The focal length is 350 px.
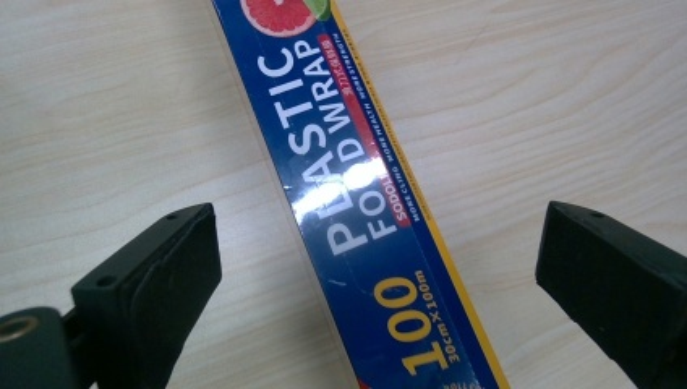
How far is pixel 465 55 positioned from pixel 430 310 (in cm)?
16.5

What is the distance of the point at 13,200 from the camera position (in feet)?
0.522

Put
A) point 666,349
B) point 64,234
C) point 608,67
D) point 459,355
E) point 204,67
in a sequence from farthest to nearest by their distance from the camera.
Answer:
1. point 608,67
2. point 204,67
3. point 64,234
4. point 459,355
5. point 666,349

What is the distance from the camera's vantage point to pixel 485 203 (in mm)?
200

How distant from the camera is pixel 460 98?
0.212 metres

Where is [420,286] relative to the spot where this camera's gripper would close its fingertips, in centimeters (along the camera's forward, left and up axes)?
(1.3, -1.8, -2.5)

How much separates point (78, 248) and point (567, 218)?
7.54 inches

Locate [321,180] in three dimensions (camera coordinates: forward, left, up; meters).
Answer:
(0.130, 0.008, 0.005)

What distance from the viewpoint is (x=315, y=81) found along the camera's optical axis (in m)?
0.137

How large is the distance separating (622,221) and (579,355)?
0.283 feet

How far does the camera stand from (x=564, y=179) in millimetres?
212

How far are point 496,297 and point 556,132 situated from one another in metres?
0.111

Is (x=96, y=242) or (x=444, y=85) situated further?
(x=444, y=85)

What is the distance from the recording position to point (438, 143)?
20.3 centimetres

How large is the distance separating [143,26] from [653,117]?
0.321 m

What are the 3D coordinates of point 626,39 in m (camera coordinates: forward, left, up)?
(0.243, -0.197, 0.108)

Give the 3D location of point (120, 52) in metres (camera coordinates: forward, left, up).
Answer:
(0.182, 0.116, 0.074)

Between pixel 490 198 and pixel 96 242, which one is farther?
pixel 490 198

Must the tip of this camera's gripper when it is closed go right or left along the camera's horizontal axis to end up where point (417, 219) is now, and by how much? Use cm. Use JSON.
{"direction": "right", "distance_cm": 1.8}

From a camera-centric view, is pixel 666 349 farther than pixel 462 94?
No

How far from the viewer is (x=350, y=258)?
0.126m

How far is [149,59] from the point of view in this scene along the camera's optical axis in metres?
0.184

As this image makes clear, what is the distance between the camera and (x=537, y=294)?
0.193m

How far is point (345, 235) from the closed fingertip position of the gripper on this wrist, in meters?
0.018

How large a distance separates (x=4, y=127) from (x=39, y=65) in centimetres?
3.5

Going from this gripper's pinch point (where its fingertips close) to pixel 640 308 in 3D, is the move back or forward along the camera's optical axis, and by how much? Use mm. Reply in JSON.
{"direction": "back", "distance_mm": 46}

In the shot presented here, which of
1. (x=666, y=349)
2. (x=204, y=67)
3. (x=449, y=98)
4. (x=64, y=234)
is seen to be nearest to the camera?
(x=666, y=349)
